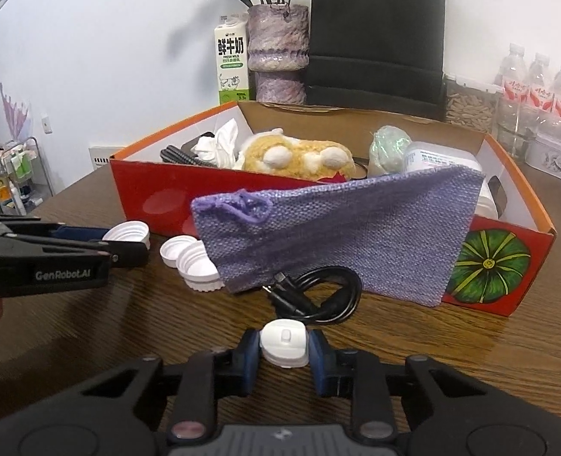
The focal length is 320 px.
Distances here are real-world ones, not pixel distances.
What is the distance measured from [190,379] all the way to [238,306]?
0.409 ft

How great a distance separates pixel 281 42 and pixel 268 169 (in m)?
0.43

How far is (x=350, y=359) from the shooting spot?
92 mm

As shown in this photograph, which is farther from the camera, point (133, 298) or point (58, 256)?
point (133, 298)

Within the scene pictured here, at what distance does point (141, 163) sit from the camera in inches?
8.70

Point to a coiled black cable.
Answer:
[318,294]

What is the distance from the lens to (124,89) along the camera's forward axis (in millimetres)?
934

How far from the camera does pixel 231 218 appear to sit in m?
0.14

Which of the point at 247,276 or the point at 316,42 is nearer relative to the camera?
the point at 247,276

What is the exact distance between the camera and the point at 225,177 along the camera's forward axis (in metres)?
0.20

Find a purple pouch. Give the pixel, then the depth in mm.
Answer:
(339, 230), 167 mm

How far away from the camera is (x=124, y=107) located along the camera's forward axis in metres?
0.97

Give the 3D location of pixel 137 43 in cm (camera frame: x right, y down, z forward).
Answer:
(-44.9, -59.8, 81.9)

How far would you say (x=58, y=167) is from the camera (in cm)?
135.6

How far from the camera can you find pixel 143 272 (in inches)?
8.95

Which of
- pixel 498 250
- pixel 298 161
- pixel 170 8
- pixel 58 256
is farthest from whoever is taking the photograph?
pixel 170 8

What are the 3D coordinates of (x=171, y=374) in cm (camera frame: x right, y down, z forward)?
(-3.2, 4.2, 8.2)

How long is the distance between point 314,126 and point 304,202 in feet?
0.93

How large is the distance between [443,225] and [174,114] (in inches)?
36.39

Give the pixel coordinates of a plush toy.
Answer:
[300,157]
